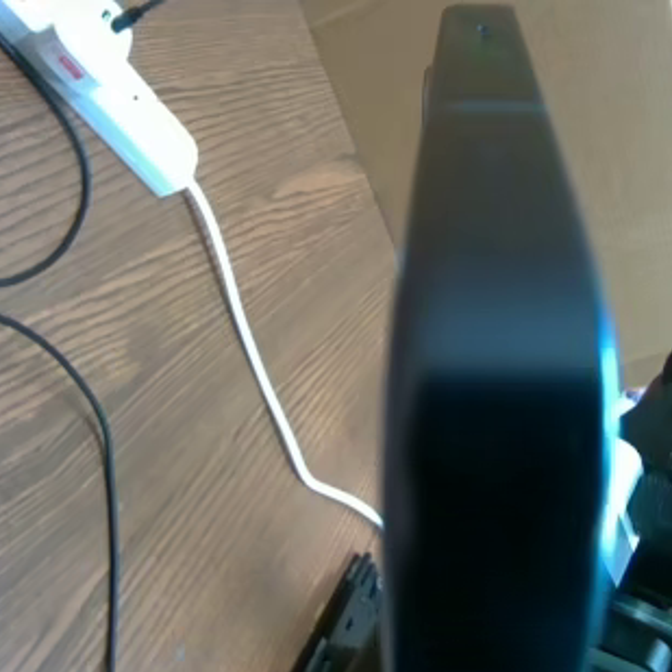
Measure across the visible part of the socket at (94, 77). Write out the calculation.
Physical size ≈ 6.6 cm
Endpoints: (69, 103), (132, 40)
Size in the image = √((132 − 69)² + (103 − 40)²) = 89 px
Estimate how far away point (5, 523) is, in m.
0.418
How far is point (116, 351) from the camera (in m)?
0.519
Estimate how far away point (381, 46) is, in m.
0.889
